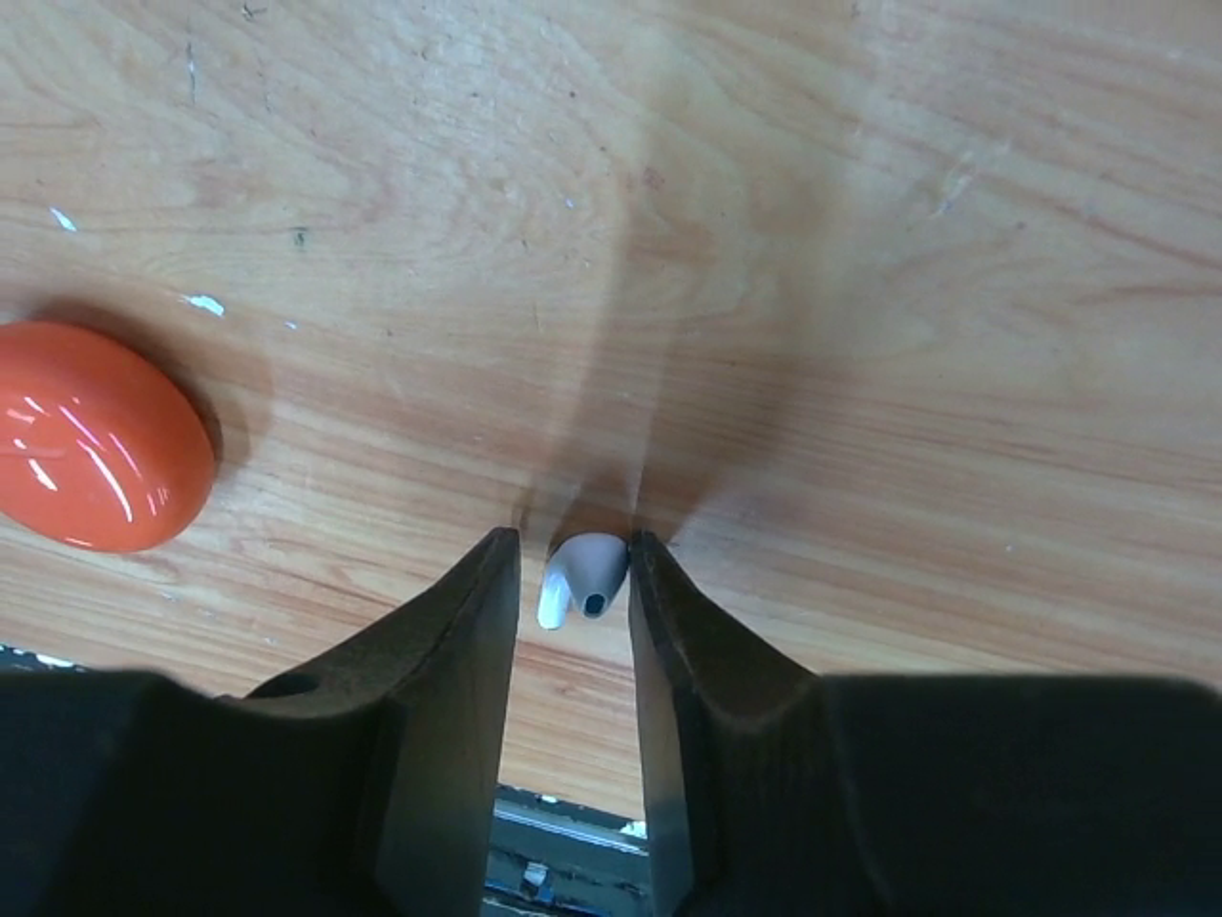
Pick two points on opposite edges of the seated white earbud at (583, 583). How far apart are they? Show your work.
Real size ≈ 1.6 cm
Edges: (583, 533), (583, 614)
Apparent size = 614 - 533 = 81 px
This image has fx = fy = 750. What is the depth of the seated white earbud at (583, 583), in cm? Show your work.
Distance = focal length · real size / apparent size = 750 · 1.6 / 81 = 14.8 cm
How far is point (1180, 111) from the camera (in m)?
0.092
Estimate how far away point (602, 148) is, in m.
0.106
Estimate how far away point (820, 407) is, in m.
0.126
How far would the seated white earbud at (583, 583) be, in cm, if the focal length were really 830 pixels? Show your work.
Distance = focal length · real size / apparent size = 830 · 1.6 / 81 = 16.4 cm
